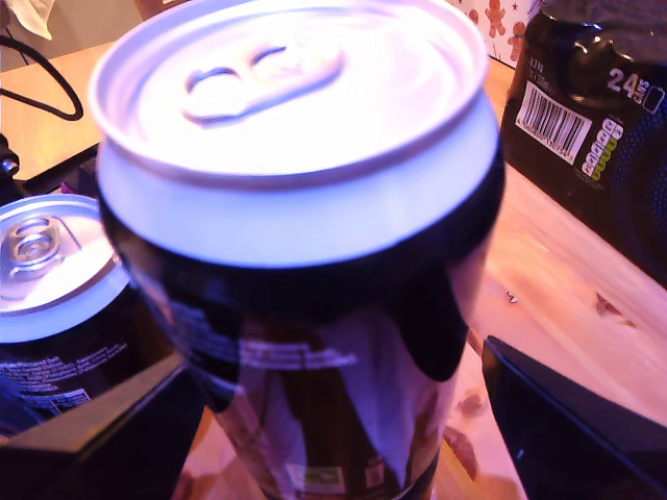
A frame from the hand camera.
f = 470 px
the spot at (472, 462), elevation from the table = 0.0 cm
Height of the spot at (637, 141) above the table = 7.6 cm
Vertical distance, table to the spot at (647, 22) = 11.9 cm
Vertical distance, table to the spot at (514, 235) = 0.0 cm
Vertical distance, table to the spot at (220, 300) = 21.2 cm
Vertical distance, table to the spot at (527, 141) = 3.1 cm
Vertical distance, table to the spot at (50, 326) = 14.6 cm
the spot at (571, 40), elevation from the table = 11.0 cm
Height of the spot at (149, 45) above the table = 22.8 cm
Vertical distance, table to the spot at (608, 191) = 3.6 cm
